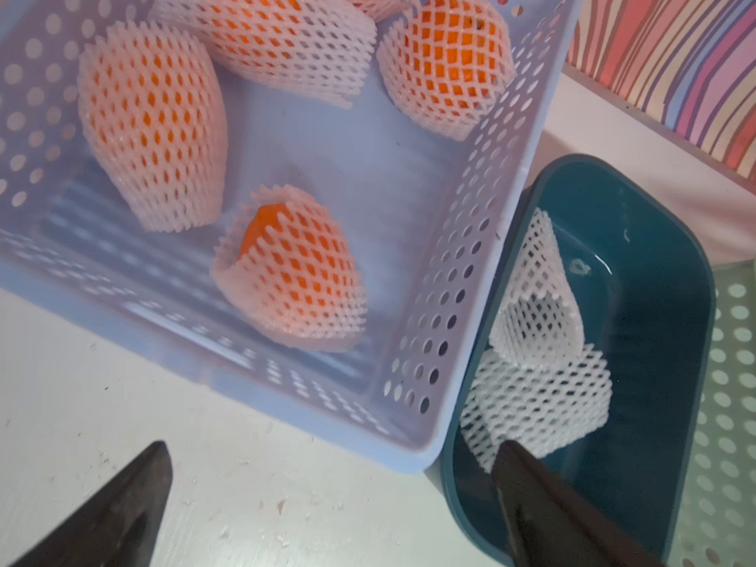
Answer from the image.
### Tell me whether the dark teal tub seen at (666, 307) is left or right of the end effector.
right

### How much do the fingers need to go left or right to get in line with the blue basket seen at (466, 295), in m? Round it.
0.07 meters right

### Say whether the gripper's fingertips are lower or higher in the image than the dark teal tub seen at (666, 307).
lower

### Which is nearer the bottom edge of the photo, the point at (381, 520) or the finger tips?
the point at (381, 520)

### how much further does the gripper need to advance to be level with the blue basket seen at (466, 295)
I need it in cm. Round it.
about 10 centimeters

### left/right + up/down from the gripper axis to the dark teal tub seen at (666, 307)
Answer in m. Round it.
0.26 meters right and 0.06 meters down

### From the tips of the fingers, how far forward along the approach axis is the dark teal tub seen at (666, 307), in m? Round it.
about 0.16 meters

